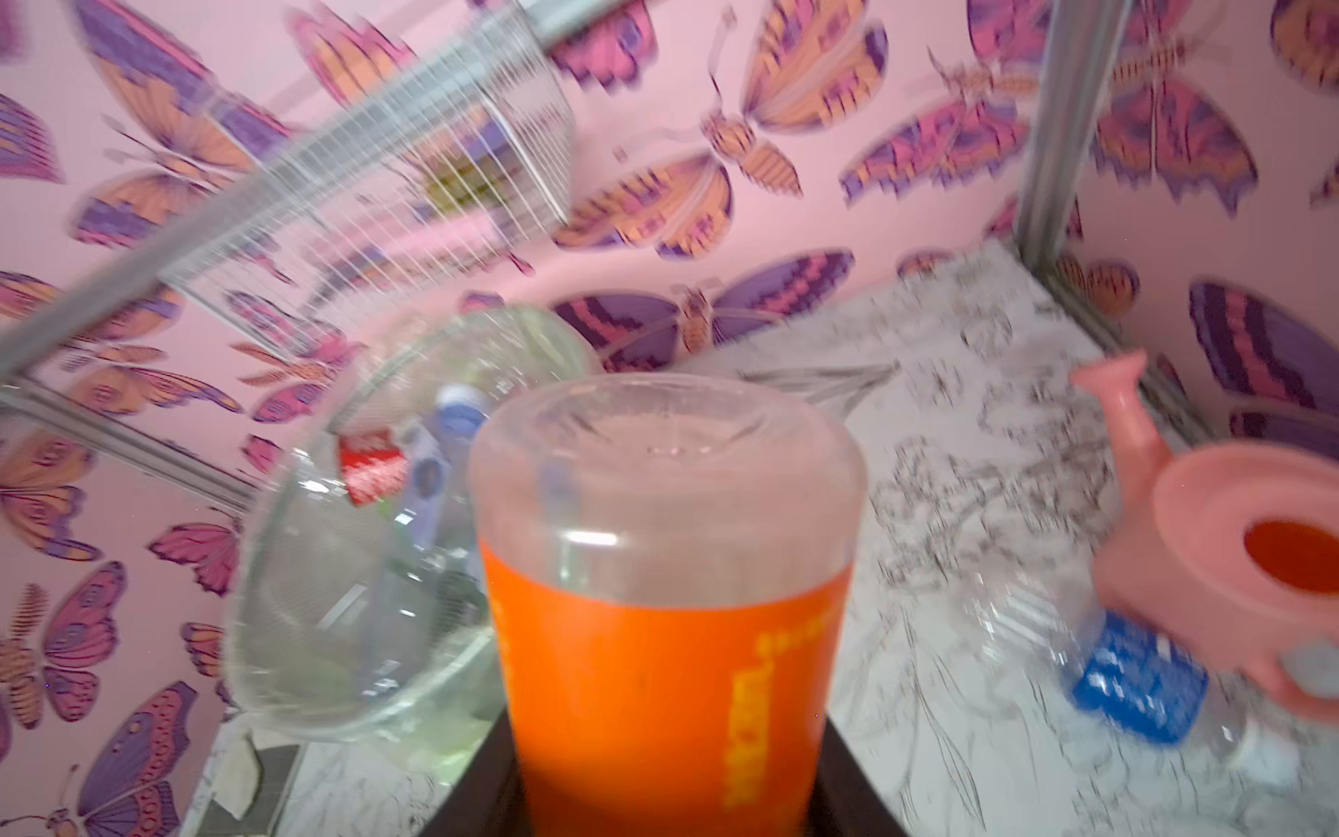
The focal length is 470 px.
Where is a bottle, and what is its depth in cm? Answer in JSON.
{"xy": [1123, 672], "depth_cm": 28.5}
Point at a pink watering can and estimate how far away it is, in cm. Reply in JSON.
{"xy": [1215, 562], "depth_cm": 25.3}
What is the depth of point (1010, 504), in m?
0.409
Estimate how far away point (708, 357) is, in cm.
64.0
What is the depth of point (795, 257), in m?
0.560
